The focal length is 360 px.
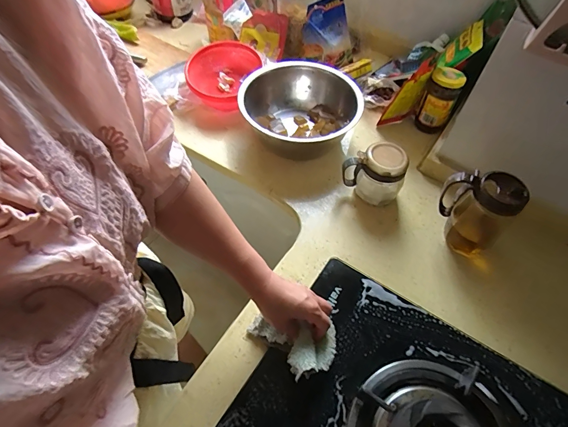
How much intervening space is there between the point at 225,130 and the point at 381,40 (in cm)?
47.1

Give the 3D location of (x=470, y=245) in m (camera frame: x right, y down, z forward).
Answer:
(0.312, 0.053, 0.596)

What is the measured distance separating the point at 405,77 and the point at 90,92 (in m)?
0.70

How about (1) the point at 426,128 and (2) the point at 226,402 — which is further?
(1) the point at 426,128

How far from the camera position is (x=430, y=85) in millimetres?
708

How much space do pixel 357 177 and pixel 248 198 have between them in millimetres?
288

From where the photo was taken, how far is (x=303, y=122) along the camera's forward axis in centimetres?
79.3

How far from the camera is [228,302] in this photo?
4.369ft

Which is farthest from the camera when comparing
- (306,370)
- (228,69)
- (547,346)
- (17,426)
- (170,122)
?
(228,69)

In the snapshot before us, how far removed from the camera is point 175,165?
0.37m

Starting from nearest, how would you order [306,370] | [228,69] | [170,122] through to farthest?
[170,122] → [306,370] → [228,69]

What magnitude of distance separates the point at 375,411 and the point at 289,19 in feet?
2.57

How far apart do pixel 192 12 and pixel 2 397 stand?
1.07m

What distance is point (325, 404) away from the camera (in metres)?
0.48

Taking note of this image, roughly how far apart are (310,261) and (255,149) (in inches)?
11.34

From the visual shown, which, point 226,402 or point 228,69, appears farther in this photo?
point 228,69

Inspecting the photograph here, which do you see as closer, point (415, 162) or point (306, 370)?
point (306, 370)

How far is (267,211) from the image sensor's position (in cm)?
82.9

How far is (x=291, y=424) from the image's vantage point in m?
0.46

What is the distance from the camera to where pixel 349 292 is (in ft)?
1.86

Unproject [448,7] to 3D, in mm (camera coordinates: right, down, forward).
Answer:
(437, -548, 948)

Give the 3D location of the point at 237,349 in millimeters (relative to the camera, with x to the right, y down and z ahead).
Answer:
(-68, 197, 519)

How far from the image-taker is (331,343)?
504 mm
